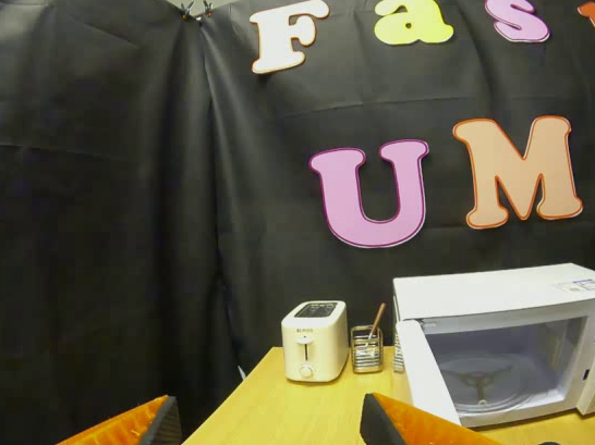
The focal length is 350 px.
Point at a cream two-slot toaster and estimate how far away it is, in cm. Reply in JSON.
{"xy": [313, 325], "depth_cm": 66.8}
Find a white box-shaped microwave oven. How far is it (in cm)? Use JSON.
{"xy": [515, 340], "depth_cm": 53.0}
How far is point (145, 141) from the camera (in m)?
0.72
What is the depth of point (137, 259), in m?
0.67
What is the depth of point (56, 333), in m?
0.47
